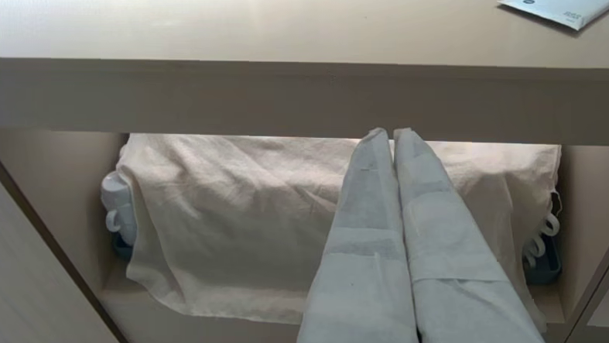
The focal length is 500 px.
### ok so the surface at [343, 11] and the surface at [217, 158], which one is further away from the camera in this shot
Reply in plain English.
Depth comparison of the surface at [343, 11] and the surface at [217, 158]: the farther is the surface at [217, 158].

